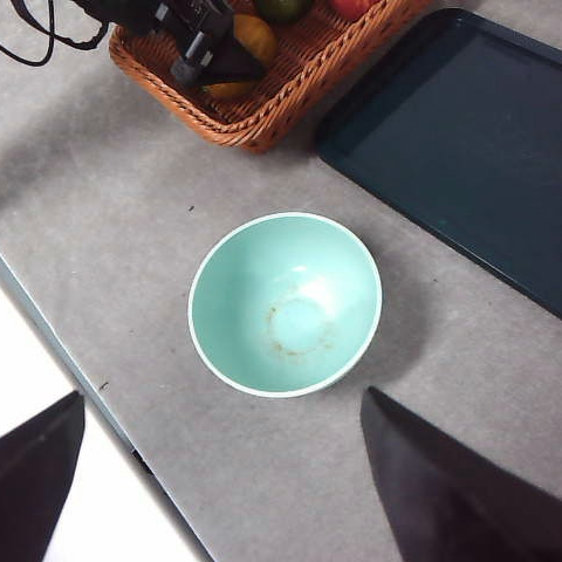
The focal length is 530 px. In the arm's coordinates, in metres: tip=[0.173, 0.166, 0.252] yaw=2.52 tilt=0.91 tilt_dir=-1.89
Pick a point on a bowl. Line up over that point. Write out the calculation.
Bowl: pixel (286, 305)
Where the gripper would land: (355, 498)
Error right in the image ≈ -0.034 m
Error up in the image ≈ 0.128 m
Image right, in the arm's axes = (cos(yaw), sin(yaw)) = (cos(2.52), sin(2.52)) = (-0.813, 0.582)
Image up, in the arm's axes = (-sin(yaw), cos(yaw)) = (-0.582, -0.813)
Move = error right · image right + error up · image up = -0.034 · (-0.813, 0.582) + 0.128 · (-0.582, -0.813) = (-0.047, -0.124) m
New position = tip + move = (0.173, 0.166) + (-0.047, -0.124) = (0.126, 0.042) m
Distance to move = √((-0.047)² + (-0.124)²) = 0.133 m
Lined up to begin with (within 0.02 m)? 0.133 ≥ 0.02, so no
